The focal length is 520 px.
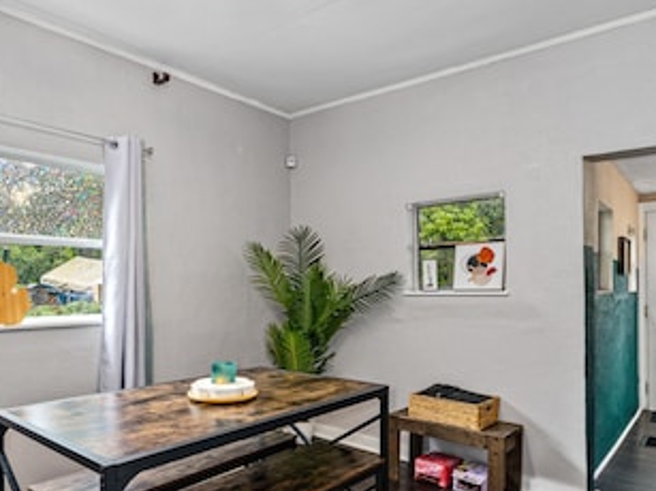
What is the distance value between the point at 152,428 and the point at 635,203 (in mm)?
5534

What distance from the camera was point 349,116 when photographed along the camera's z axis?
4.24 meters

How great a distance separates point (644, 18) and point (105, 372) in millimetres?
3537

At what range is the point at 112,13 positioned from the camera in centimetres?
285

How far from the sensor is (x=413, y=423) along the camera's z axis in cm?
329

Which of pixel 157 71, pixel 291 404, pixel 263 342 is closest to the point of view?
pixel 291 404

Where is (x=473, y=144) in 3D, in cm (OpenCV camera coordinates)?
(92, -64, 363)

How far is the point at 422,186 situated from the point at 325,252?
0.94m

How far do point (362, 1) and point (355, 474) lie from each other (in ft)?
7.73

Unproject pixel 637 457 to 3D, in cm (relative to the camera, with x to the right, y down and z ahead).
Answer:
(227, 160, 401)

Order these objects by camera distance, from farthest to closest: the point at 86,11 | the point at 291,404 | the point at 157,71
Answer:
the point at 157,71 > the point at 86,11 > the point at 291,404

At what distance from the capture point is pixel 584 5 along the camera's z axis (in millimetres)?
3000

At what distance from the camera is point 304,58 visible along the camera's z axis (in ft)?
11.6

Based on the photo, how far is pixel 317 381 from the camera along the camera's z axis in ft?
8.32

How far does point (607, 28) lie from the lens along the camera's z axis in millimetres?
3208

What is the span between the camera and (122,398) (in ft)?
6.76

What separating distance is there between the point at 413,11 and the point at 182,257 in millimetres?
2055

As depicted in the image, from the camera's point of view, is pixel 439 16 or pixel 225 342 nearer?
pixel 439 16

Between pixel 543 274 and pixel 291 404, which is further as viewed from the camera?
pixel 543 274

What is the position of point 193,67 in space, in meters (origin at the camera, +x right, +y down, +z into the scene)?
(-0.93, -1.18, 3.58)

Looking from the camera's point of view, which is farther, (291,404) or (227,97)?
(227,97)

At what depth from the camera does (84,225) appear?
3092mm

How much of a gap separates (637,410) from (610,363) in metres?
1.72
